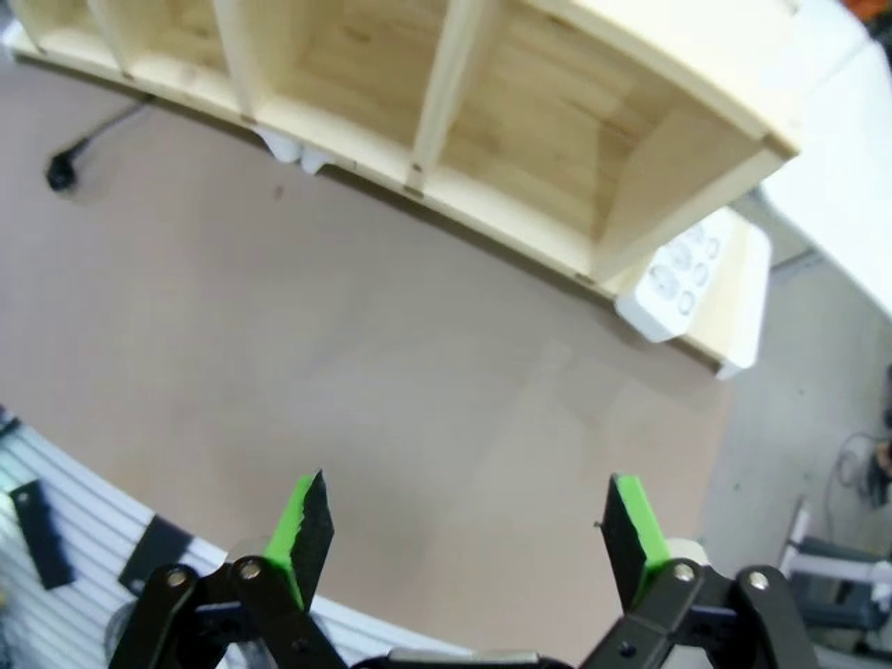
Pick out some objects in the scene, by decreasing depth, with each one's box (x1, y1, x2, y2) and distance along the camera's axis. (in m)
1. white table: [754, 0, 892, 318], 0.730 m
2. wooden cubby shelf: [6, 0, 797, 295], 0.511 m
3. white power strip: [615, 210, 732, 343], 0.469 m
4. black power plug: [45, 95, 155, 194], 0.430 m

